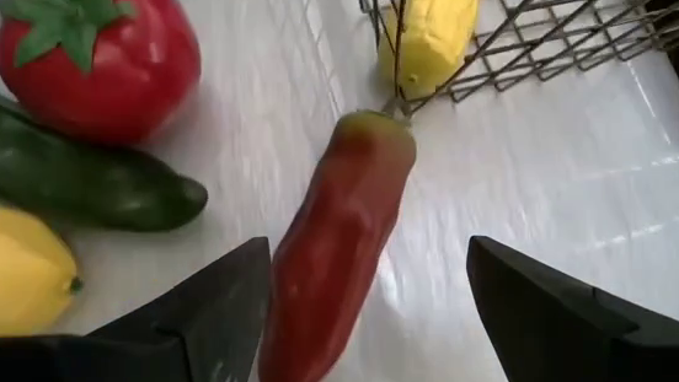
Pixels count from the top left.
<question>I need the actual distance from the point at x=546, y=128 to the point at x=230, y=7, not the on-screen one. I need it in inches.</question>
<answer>I get 7.1 in.</answer>
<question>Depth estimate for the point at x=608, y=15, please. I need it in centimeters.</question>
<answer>Estimated at 23.2 cm.</answer>
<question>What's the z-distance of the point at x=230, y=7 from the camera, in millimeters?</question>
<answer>Its depth is about 214 mm.</answer>
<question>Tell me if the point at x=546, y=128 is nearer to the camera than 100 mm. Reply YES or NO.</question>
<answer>NO.</answer>
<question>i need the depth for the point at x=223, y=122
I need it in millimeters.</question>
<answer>I'd estimate 196 mm.</answer>
